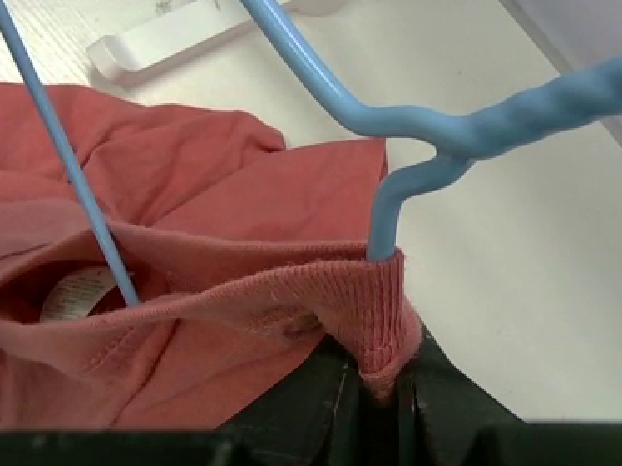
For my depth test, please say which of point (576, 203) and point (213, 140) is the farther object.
point (576, 203)
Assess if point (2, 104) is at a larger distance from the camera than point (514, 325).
No
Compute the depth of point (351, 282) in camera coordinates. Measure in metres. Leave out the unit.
0.107
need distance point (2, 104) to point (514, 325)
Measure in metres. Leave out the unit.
0.394
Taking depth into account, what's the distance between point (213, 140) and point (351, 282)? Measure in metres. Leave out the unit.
0.358
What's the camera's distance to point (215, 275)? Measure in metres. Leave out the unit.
0.157
